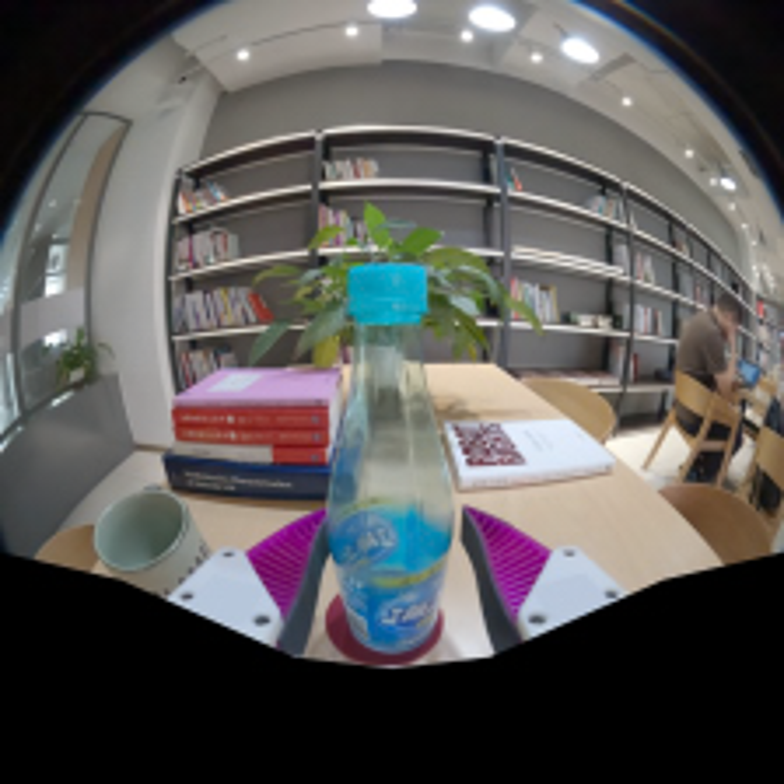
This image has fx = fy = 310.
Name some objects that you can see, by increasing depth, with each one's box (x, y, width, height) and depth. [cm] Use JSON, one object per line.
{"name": "red book", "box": [175, 427, 154, 21], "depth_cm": 30.8}
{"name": "red book", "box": [172, 406, 168, 28], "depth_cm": 30.8}
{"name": "dark blue book", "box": [164, 452, 168, 48], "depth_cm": 30.9}
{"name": "white book", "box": [172, 441, 101, 25], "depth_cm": 31.3}
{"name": "pink book", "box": [175, 368, 168, 42], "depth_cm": 35.2}
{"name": "white book", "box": [444, 420, 172, 70], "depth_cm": 39.3}
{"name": "wooden chair", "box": [525, 378, 91, 66], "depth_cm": 77.2}
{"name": "red book", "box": [248, 290, 25, 32], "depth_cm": 173.9}

